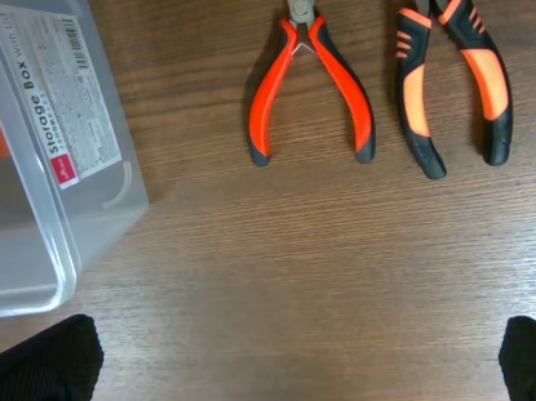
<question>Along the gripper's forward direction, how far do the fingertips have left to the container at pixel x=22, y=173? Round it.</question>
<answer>approx. 3 inches</answer>
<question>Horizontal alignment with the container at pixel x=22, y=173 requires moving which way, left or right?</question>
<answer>left</answer>
